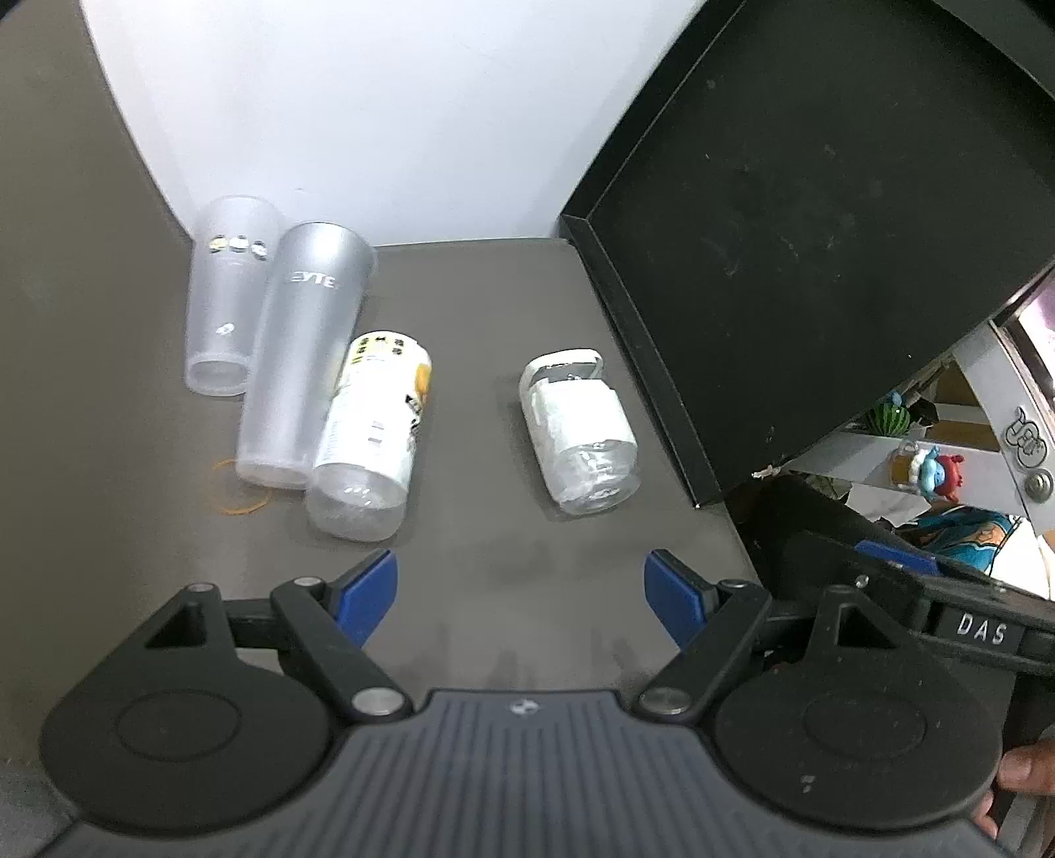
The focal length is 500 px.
**width of the labelled bottle less than 4 centimeters? Return JSON.**
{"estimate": false}

**Does the white label exceed the width that fits between gripper fingers opened to 10 centimeters? Return JSON.**
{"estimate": false}

**To bring the large black box near column 811, row 218 to the shorter frosted cup near column 227, row 306, is the motion to the right or to the left in the image? Return JSON.**
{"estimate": "left"}

**For the shorter frosted cup near column 227, row 306 to end up at the white label, does it shift right or left? Return JSON.**
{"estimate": "right"}

